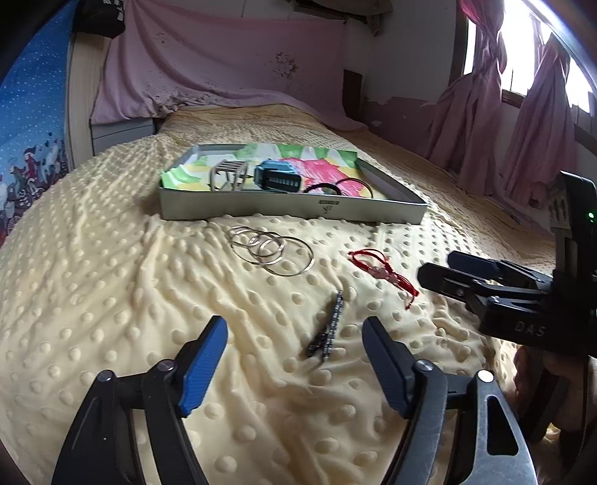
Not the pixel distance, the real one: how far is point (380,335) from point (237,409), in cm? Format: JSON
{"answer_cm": 8.0}
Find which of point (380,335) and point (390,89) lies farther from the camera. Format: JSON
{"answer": "point (390,89)"}
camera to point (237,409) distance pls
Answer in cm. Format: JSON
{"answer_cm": 9.8}
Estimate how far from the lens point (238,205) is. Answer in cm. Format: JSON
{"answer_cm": 22.0}
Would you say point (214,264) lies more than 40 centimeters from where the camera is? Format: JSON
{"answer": false}
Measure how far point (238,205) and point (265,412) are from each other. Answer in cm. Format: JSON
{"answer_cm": 18.4}
